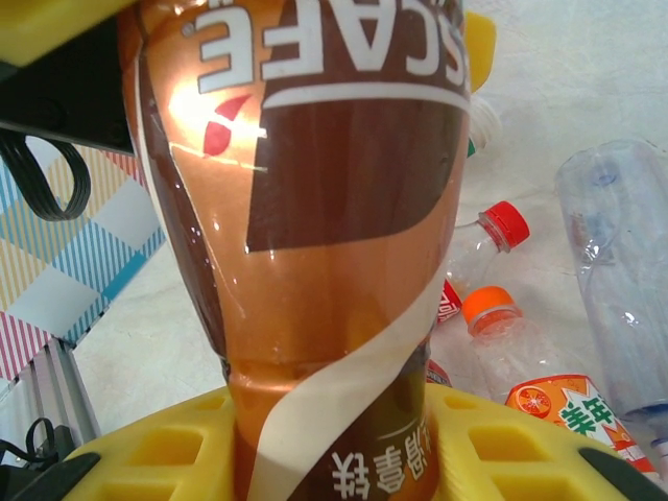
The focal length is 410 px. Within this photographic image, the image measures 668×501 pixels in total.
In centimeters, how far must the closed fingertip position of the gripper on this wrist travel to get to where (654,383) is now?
15.5

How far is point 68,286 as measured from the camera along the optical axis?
62.2 centimetres

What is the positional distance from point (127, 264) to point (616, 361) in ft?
2.20

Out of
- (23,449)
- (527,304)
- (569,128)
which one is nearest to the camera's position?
(527,304)

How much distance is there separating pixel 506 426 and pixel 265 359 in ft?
0.14

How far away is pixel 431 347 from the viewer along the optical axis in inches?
11.10

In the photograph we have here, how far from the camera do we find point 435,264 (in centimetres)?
6.7

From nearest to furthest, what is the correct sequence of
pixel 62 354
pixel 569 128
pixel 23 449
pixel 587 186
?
1. pixel 587 186
2. pixel 569 128
3. pixel 23 449
4. pixel 62 354

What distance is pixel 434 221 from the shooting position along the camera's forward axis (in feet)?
0.21

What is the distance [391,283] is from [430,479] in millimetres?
36

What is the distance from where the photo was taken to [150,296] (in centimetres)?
53.2

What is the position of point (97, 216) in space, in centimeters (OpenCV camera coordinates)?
(-35.3, -5.4, 62.1)

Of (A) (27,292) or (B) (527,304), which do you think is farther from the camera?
(A) (27,292)

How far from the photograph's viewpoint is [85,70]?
8.3 cm

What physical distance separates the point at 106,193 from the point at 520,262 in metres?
0.59

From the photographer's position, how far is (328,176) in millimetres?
56

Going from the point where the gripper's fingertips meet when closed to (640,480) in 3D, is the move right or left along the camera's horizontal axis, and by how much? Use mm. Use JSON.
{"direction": "right", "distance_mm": 40}

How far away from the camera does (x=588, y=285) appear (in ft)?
0.68

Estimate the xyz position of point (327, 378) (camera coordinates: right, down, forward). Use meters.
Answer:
(0.000, 0.019, 0.061)

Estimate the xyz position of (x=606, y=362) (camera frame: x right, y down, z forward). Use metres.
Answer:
(0.128, 0.051, 0.187)

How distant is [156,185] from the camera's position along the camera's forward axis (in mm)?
63

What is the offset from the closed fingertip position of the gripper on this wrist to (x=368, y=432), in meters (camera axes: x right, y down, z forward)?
(0.005, -0.007, -0.030)

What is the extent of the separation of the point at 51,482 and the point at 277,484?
0.104 feet

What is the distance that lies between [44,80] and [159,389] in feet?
1.30

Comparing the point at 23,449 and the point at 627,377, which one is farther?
the point at 23,449

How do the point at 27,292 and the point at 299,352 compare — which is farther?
the point at 27,292

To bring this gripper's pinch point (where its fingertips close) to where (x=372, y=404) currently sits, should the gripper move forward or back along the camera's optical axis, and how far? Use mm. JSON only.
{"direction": "back", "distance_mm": 31}
